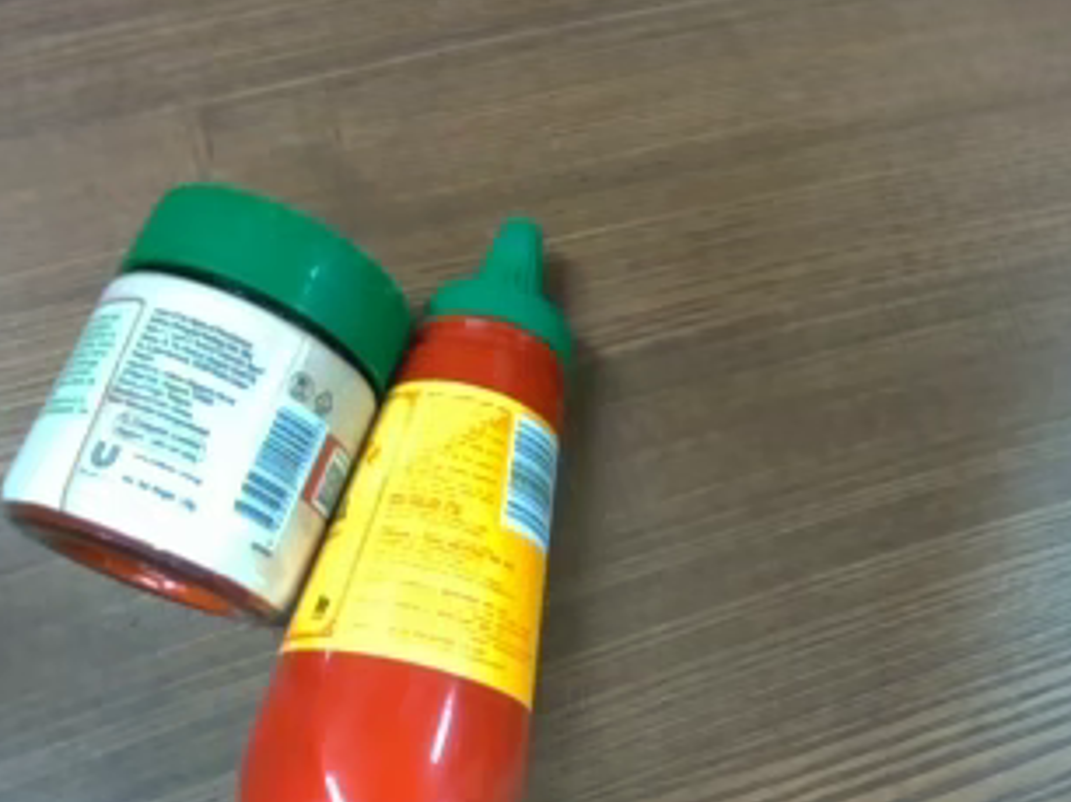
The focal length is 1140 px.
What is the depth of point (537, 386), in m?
0.280
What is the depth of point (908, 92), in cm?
37.5
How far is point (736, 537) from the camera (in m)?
0.325
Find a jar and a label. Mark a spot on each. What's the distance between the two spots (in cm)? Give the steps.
Jar: at (208, 415), depth ≈ 23.6 cm
Label: at (425, 597), depth ≈ 24.6 cm
Gap across the image ≈ 5.8 cm
Depth gap = 24.6 - 23.6 = 1.0 cm
Total distance = √(gap across the image² + depth gap²) = √(5.8² + 1.0²) = 5.9 cm
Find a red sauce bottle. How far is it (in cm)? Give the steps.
Position in the image: (386, 761)
Edges: (330, 536), (539, 594)
Apparent size = √((539 - 330)² + (594 - 536)²) = 217 px
Actual size ≈ 4.9 cm
Depth = focal length · actual size / apparent size = 1140 · 4.9 / 217 = 25.7 cm
